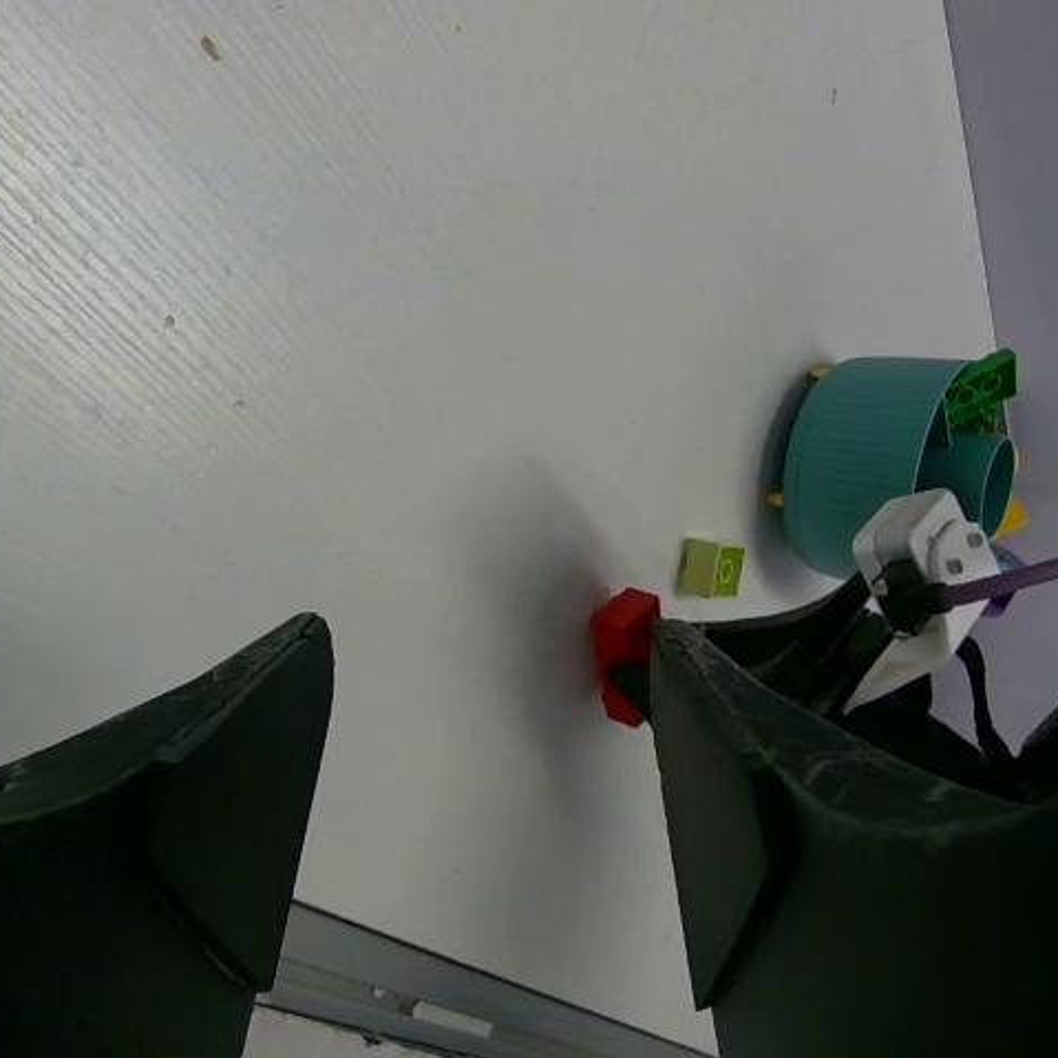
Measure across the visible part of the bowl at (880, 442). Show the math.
Physical span ≈ 14.4 cm
Edge pixels: (783, 473), (1014, 459)
Apparent span = √((1014 − 783)² + (473 − 459)²) = 231 px
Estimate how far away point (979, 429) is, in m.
0.526
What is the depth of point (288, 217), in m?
0.280
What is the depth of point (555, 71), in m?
0.352
